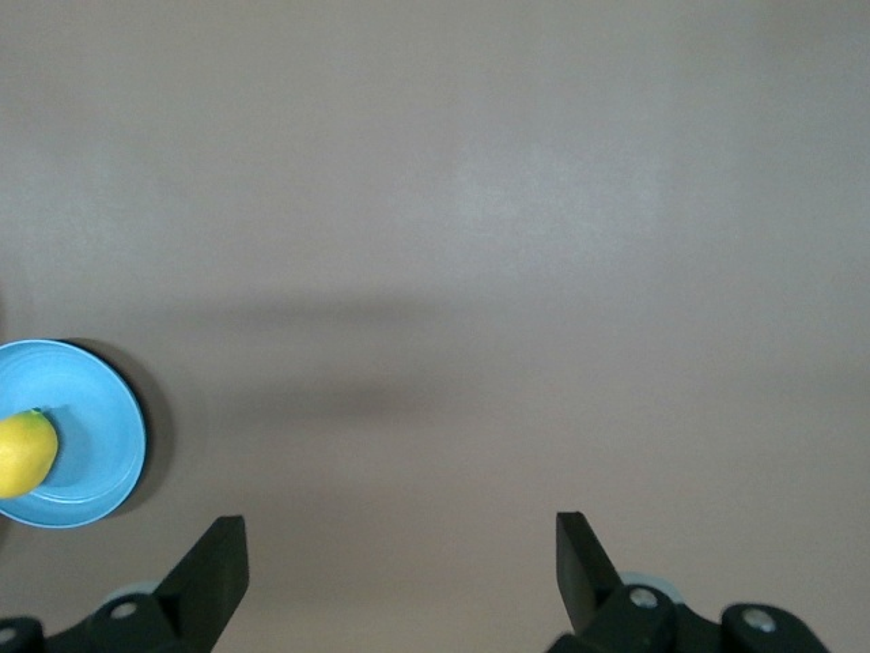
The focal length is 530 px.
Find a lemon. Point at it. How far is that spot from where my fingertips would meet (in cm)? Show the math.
Where the fingertips would meet: at (403, 520), depth ≈ 16.4 cm
Lemon: at (29, 438), depth ≈ 49.6 cm
Forward = object depth - fingertip depth = 49.6 - 16.4 = 33.2 cm
Right of the fingertips ≈ -37.9 cm
Down from the fingertips ≈ 4.5 cm
Straight-line distance = √(forward² + right² + down²) = √(33.2² + (-37.9)² + 4.5²) = 50.6 cm
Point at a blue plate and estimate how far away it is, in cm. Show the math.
Position in the image: (52, 377)
Opposite edges: (72, 346), (72, 525)
Apparent size = 525 - 346 = 179 px
Real size ≈ 18.6 cm
Depth = focal length · real size / apparent size = 530 · 18.6 / 179 = 55.1 cm
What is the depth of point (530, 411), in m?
0.530
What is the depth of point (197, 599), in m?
0.118
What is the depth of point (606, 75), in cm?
48.3
